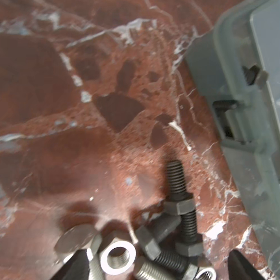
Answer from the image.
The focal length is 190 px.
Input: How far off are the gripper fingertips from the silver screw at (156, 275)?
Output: 6.1 cm.
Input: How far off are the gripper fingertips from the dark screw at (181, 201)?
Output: 4.5 cm.
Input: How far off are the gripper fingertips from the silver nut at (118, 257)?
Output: 6.0 cm.
